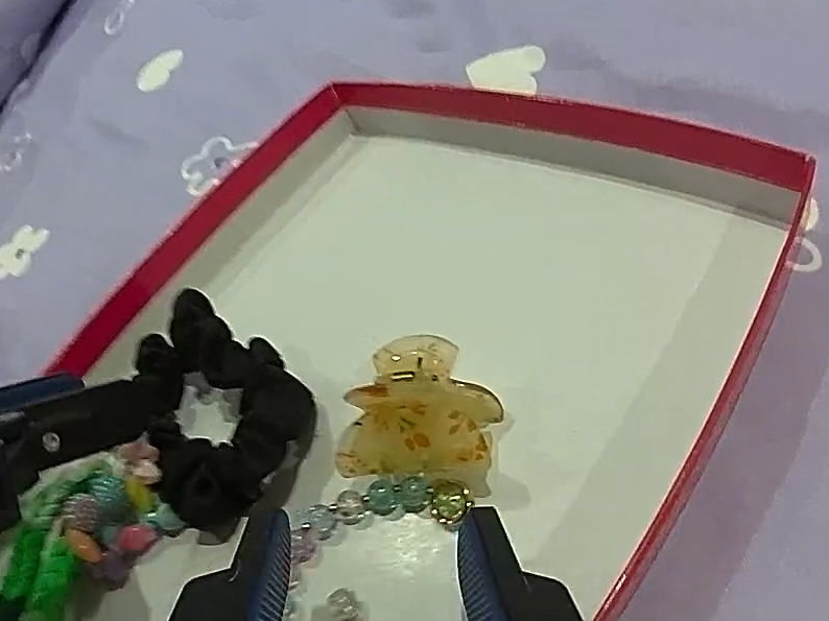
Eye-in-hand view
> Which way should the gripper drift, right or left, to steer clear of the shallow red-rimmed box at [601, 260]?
left
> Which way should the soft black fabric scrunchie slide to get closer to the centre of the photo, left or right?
right
